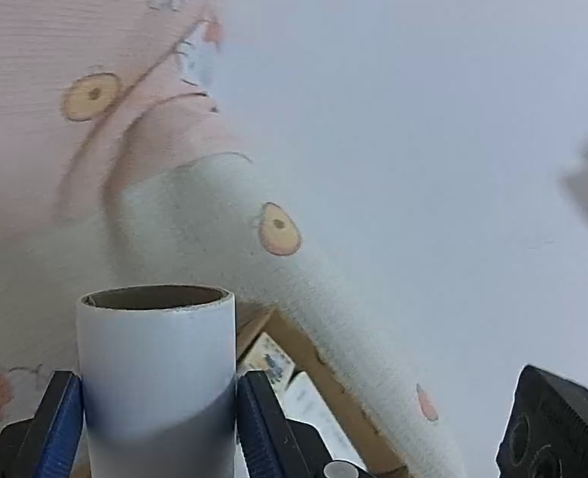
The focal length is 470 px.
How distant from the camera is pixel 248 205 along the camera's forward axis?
0.493 meters

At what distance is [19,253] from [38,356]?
124 millimetres

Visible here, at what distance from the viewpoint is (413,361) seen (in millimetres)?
546

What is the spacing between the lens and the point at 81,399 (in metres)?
0.105

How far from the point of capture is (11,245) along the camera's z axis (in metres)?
0.443

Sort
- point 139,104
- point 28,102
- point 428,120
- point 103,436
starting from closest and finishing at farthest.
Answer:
point 103,436 → point 28,102 → point 139,104 → point 428,120

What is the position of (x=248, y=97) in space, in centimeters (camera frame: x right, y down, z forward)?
(-5.2, -18.2, 58.2)

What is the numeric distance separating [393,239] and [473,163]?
0.474 feet

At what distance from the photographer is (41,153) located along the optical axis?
0.441 metres

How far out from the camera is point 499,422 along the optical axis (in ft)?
1.930

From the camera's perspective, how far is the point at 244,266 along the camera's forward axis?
19.28 inches

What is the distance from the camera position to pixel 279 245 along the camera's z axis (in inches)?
19.35

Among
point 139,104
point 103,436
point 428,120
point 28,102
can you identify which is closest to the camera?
point 103,436

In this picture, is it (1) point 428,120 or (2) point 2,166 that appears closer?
(2) point 2,166

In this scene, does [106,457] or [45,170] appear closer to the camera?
[106,457]

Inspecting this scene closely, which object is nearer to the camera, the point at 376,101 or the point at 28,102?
the point at 28,102

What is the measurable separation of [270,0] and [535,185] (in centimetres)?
42.0

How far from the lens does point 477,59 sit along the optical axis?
21.53 inches

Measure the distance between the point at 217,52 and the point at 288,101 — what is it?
11.1 cm

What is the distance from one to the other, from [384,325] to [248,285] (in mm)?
170

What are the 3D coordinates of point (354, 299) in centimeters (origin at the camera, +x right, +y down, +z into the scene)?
(6.8, 6.5, 51.3)

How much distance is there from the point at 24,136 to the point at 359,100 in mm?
401

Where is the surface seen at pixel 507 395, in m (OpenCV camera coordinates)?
(0.311, 0.205, 0.581)
